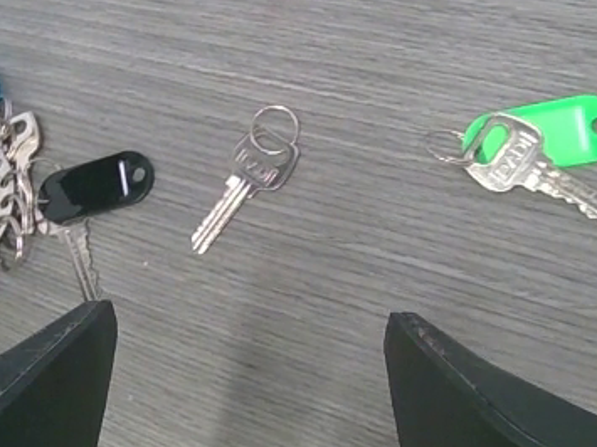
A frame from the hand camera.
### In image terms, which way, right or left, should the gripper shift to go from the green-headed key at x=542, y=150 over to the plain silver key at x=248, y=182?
left

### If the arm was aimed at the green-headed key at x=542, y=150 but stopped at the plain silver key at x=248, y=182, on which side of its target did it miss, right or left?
left

